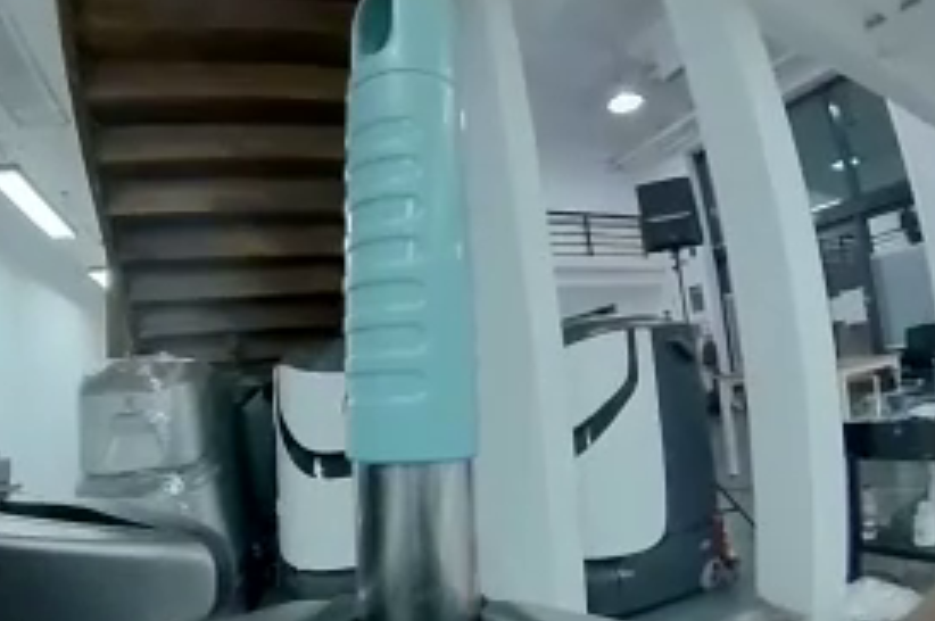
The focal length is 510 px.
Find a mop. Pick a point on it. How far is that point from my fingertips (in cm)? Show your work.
Where the fingertips would meet: at (397, 584), depth: about 10.7 cm
Mop: at (397, 278), depth: about 9.1 cm
Ahead = object depth - fingertip depth = 9.1 - 10.7 = -1.6 cm
Right of the fingertips: about 0.1 cm
Down from the fingertips: about -6.4 cm
Straight-line distance = sqrt(ahead^2 + right^2 + down^2) = sqrt((-1.6)^2 + 0.1^2 + (-6.4)^2) = 6.6 cm
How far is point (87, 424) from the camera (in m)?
1.669
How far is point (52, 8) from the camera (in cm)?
138.4
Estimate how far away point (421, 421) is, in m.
0.086
